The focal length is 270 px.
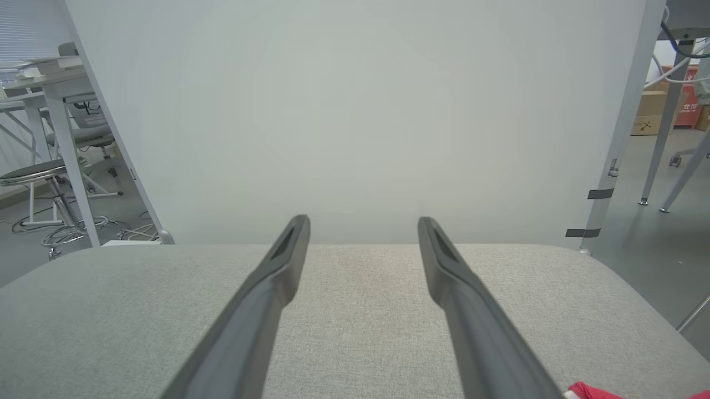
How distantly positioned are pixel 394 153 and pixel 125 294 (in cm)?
54.5

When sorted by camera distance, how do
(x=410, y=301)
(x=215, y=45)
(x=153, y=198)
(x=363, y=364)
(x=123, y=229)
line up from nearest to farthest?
(x=363, y=364), (x=410, y=301), (x=215, y=45), (x=153, y=198), (x=123, y=229)

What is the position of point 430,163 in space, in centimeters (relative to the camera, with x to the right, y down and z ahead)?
(16.8, -7.7, 59.4)

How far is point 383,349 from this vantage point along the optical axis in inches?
11.43

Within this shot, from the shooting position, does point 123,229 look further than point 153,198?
Yes

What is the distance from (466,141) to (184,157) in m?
0.72

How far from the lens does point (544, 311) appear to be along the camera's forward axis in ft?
1.05

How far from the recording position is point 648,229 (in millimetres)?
1085

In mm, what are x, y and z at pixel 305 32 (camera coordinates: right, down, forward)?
(-95, -329, 533)

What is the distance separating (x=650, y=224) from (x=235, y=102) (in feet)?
5.47

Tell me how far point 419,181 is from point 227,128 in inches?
18.95

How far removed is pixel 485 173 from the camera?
0.58 meters

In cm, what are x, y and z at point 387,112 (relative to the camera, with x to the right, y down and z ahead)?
(7.0, -18.0, 56.8)

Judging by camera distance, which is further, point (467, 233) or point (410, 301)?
point (467, 233)

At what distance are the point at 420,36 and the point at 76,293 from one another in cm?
74.0

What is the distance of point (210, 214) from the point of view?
32.01 inches

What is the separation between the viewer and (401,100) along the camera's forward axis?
21.67 inches

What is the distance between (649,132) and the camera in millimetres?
2158

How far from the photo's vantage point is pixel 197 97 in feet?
2.13

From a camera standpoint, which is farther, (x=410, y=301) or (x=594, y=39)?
(x=594, y=39)

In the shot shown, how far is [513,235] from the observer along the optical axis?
0.62m

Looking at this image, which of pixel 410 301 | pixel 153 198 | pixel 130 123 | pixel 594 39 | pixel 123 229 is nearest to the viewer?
pixel 410 301

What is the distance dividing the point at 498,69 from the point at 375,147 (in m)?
0.28
